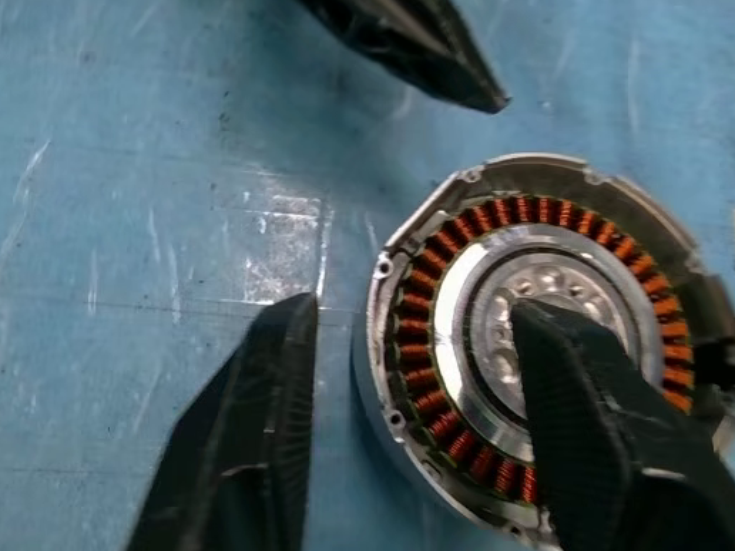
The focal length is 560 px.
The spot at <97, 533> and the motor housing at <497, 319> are 10.9 cm apart.
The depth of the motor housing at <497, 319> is 13.8 cm.
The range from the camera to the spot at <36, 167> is 15.7 cm.
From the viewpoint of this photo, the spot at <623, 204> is 15.1 cm away.
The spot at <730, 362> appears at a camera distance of 14.1 cm.
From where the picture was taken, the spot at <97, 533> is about 13.3 cm away.
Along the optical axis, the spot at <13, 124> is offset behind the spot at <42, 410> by 2.1 cm.
